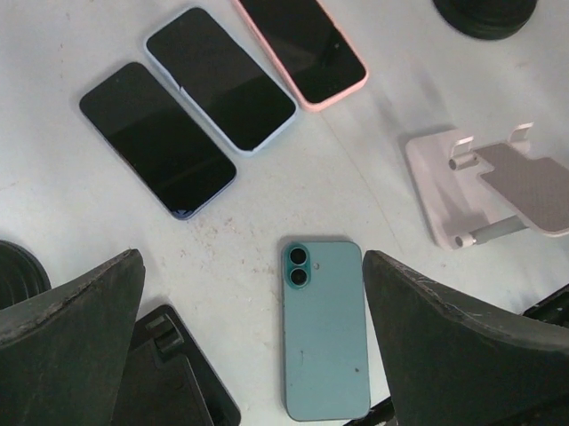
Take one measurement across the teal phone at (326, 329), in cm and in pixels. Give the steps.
Actual span ≈ 7.2 cm
Opposite edges: (283, 332), (366, 328)
Apparent span = √((366 − 283)² + (332 − 328)²) = 83 px
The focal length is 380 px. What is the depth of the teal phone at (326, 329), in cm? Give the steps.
Depth = focal length × actual span ÷ apparent span = 380 × 7.2 ÷ 83 = 33.0 cm
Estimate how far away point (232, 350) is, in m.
0.32
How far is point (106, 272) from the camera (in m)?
0.12
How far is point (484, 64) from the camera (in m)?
0.39
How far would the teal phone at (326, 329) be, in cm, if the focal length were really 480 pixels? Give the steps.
Depth = focal length × actual span ÷ apparent span = 480 × 7.2 ÷ 83 = 41.6 cm
